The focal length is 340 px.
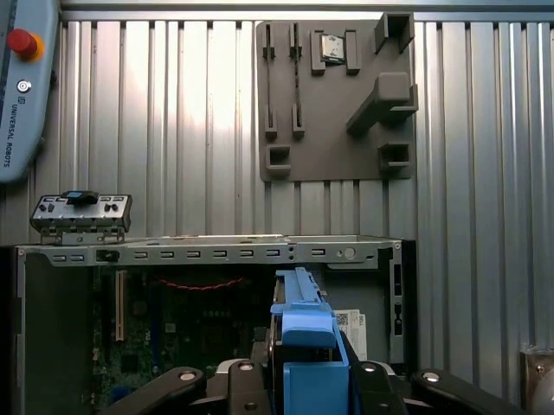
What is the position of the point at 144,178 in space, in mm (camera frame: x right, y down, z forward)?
(-178, -45, 459)

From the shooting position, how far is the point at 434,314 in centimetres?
45.5

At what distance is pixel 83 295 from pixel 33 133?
0.698ft

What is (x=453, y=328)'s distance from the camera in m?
0.454

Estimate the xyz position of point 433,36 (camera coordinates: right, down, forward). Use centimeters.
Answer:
(21.7, -24.4, 47.0)

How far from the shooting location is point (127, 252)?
0.283 m

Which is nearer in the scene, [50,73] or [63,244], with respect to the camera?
[63,244]

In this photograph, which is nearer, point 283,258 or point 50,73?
point 283,258

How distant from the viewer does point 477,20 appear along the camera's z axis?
1.548 ft

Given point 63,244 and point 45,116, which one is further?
point 45,116

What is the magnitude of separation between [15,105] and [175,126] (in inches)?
7.68

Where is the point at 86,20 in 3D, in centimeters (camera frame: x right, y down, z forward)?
(-26.3, -26.4, 46.6)

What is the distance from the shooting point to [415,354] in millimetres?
286

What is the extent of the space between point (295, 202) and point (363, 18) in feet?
0.892

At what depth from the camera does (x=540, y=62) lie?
1.548 feet

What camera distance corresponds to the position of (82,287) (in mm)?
419

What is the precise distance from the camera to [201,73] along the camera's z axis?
465 millimetres

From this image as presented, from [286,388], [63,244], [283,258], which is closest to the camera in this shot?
[286,388]

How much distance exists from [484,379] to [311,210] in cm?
32.4

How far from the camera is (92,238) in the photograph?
33.0 centimetres

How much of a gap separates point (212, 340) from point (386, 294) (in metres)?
0.242

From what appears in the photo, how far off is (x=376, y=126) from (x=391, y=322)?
0.269 meters

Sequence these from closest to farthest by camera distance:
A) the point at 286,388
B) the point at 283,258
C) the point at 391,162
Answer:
the point at 286,388 < the point at 283,258 < the point at 391,162
